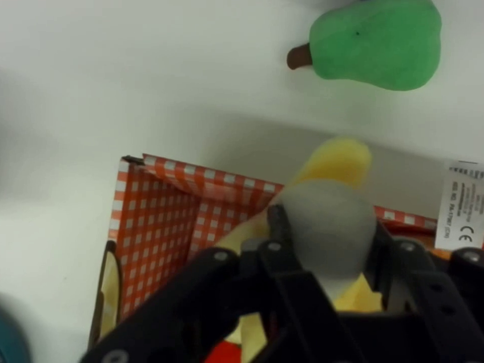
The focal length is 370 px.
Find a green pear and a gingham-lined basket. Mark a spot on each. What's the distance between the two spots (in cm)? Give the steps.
Green pear: at (375, 48), depth ≈ 23.2 cm
Gingham-lined basket: at (152, 229), depth ≈ 22.9 cm
Offset across the image ≈ 18.0 cm
Depth offset = 23.2 - 22.9 = 0.3 cm
Straight-line distance = √(offset across the image² + depth offset²) = √(18.0² + 0.3²) = 18.0 cm
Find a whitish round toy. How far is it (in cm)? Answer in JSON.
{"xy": [331, 214], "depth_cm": 15.6}
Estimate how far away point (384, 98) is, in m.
0.275
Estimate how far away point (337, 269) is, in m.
0.152
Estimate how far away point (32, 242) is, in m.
0.300
